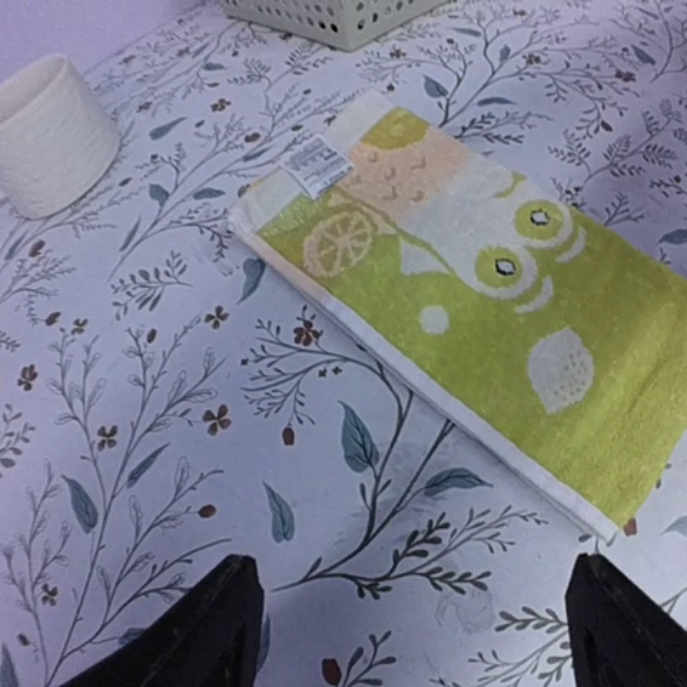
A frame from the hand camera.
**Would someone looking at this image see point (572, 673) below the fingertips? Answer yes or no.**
Yes.

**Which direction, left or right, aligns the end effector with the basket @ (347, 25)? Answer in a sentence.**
With respect to the fingers, the basket @ (347, 25) is located on the left.

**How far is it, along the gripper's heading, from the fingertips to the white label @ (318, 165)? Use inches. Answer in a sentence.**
The forward distance from the fingertips along the gripper's pointing direction to the white label @ (318, 165) is 8.0 in.

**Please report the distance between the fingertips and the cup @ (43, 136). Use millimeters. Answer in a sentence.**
The separation between the fingertips and the cup @ (43, 136) measures 331 mm.

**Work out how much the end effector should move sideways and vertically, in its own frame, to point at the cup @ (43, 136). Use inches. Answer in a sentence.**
The in-plane displacement from the gripper axis to the cup @ (43, 136) amounts to 9.4 in to the left and 4.1 in up.

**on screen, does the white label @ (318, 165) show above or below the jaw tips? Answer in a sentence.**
The white label @ (318, 165) appears above the jaw tips in the picture.

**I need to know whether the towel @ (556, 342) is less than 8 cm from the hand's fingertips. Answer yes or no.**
No.

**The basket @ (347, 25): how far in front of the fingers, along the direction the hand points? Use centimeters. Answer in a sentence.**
The axial distance from the jaws to the basket @ (347, 25) is 32.8 cm.

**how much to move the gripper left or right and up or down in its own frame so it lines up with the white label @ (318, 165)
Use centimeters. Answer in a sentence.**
To center the white label @ (318, 165) on the tool axis, the gripper moves 5.2 cm to the left and 6.4 cm up.

